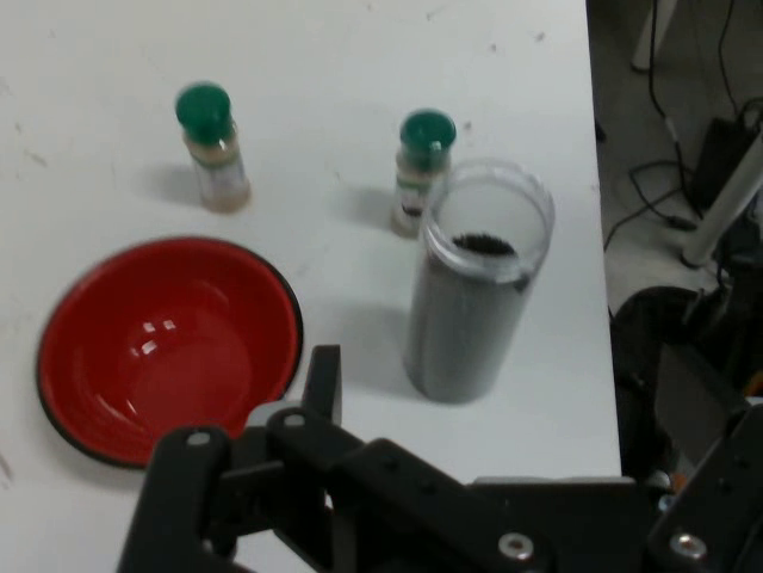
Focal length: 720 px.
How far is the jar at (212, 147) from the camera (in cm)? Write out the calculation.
True span ≈ 3.3 cm
Opposite edges: (190, 153), (238, 142)
Apparent span = √((238 - 190)² + (153 - 142)²) = 49 px
Depth = focal length · true span / apparent span = 720 · 3.3 / 49 = 48.5 cm
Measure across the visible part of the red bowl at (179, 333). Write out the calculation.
True span ≈ 15.5 cm
Opposite edges: (38, 389), (297, 305)
Apparent span = √((297 - 38)² + (389 - 305)²) = 272 px
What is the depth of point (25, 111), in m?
0.605
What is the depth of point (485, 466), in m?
0.456
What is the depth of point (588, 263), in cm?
53.4
